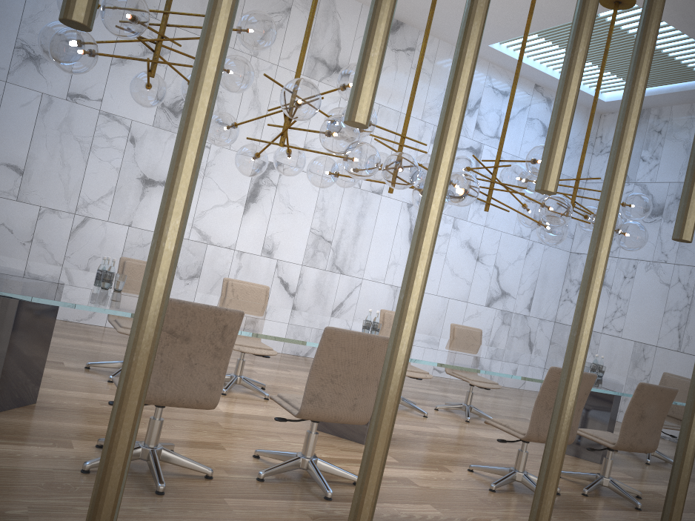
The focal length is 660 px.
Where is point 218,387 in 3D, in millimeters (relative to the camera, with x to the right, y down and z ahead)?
(-701, 691, 3586)

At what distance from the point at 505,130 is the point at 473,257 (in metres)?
4.63

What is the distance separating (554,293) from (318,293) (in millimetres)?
4561

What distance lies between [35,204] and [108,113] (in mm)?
1340

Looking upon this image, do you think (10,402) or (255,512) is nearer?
(255,512)

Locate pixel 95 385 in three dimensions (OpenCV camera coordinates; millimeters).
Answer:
(-1984, 984, 5162)

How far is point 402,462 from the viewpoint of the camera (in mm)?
5031

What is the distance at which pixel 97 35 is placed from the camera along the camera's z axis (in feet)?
24.8

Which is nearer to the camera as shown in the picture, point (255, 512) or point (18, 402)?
point (255, 512)

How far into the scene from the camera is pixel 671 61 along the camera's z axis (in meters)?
9.01

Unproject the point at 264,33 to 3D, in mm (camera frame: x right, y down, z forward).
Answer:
(-575, -1579, 4555)

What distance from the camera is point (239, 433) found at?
4.79 m

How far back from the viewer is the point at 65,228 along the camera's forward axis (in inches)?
299

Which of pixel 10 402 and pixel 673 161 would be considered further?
pixel 673 161

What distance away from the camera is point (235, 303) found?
5.66 m

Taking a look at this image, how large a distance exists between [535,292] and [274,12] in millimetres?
6232

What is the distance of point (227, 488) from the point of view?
3.67 meters

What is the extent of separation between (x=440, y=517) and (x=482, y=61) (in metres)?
7.94

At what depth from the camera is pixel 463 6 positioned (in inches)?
335

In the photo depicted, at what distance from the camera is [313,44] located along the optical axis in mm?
8848

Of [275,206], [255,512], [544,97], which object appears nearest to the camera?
[255,512]

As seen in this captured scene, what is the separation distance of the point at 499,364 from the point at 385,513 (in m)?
2.12

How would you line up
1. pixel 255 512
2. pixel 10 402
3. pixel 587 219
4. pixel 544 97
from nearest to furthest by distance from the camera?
pixel 255 512 → pixel 10 402 → pixel 587 219 → pixel 544 97
